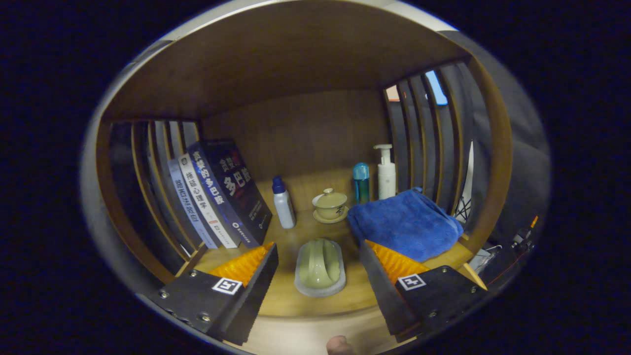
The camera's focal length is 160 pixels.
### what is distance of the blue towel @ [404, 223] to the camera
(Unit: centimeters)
23.4

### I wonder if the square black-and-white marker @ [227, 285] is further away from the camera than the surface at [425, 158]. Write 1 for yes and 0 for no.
0

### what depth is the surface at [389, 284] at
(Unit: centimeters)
7.0

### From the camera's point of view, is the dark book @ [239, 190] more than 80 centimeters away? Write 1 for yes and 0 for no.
0

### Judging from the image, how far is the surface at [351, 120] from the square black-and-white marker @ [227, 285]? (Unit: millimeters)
431

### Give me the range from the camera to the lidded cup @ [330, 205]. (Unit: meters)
0.347

